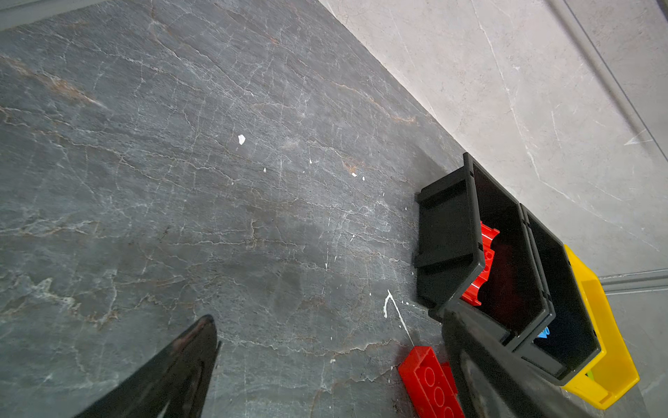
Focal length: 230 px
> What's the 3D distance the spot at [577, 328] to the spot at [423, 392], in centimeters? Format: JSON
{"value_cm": 26.6}
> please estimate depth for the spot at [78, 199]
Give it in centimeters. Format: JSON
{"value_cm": 14.0}
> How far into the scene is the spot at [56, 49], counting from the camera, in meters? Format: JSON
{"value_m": 0.164}
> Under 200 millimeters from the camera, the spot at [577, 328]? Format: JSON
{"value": false}
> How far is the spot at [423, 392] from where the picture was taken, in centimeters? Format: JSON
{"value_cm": 19.0}
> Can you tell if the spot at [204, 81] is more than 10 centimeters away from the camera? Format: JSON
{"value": true}
